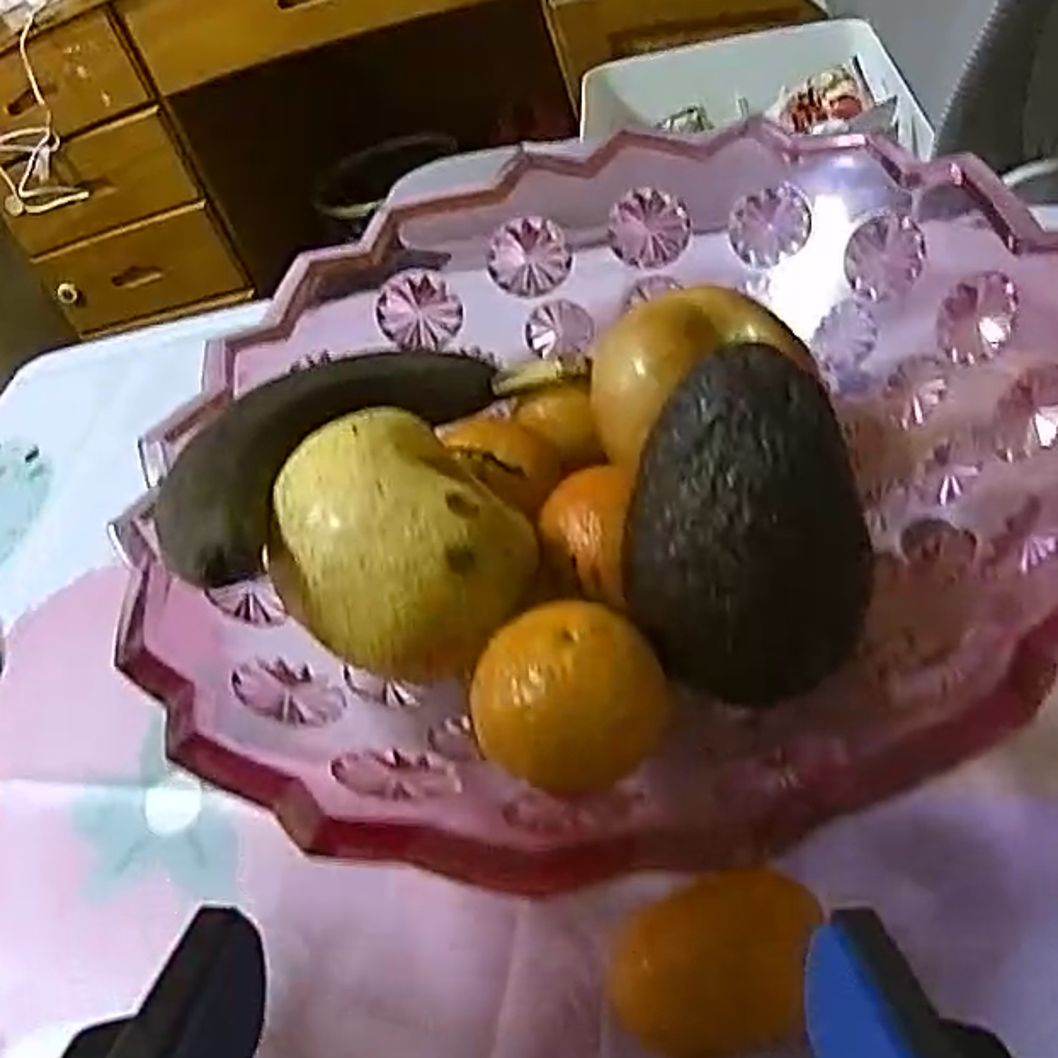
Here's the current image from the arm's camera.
How big is the avocado located at (744,521) along its longest side?
Approx. 0.076 m
Set the gripper width for the avocado located at (744,521): how wide is it?
Approx. 0.050 m
I'm trying to tell which is farther from the camera, the pink bowl or the avocado located at (744,521).
The pink bowl
